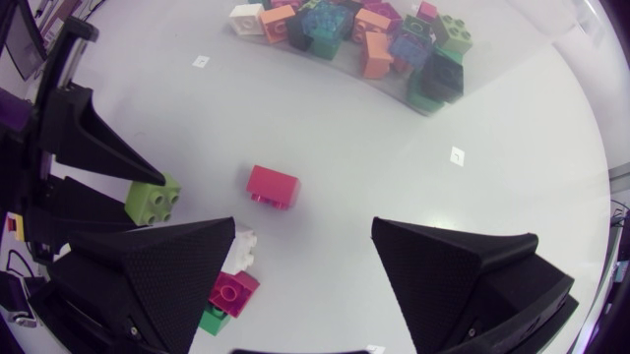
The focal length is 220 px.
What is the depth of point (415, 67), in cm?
13.4
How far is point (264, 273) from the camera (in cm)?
16.3
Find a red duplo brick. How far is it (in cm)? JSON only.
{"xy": [273, 185], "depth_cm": 14.6}
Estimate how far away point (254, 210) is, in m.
0.175
